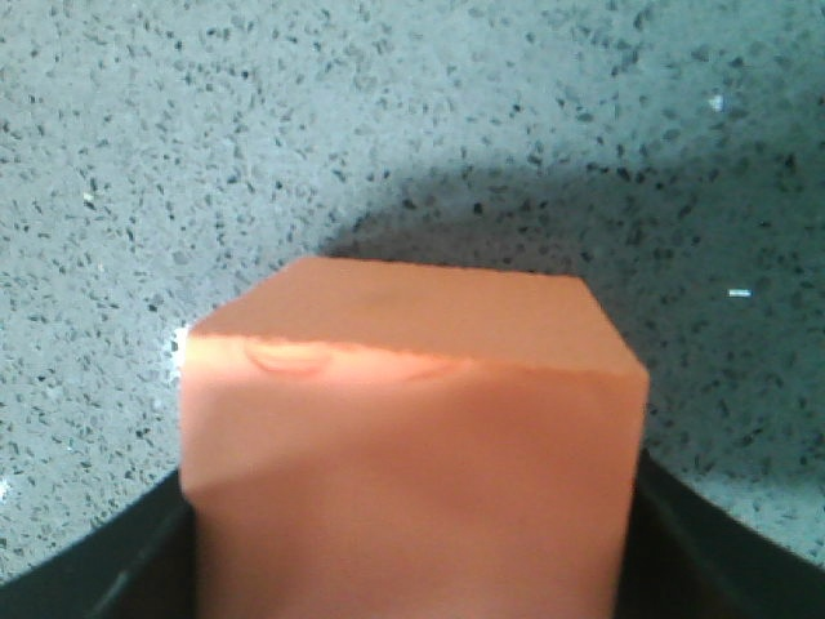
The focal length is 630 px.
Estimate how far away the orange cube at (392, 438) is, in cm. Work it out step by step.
True span ≈ 5.8 cm
Edge pixels: (181, 438), (640, 438)
Apparent span = 640 − 181 = 459 px
Depth = focal length × true span ÷ apparent span = 630 × 5.8 ÷ 459 = 8.0 cm
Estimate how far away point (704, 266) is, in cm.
12.9
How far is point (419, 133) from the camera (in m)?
0.133
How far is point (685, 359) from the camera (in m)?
0.134
